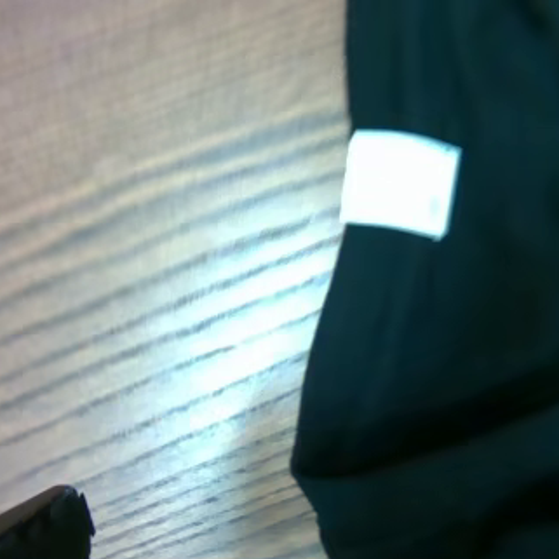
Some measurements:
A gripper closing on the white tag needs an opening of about 3.3 cm.
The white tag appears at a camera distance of 17.2 cm.
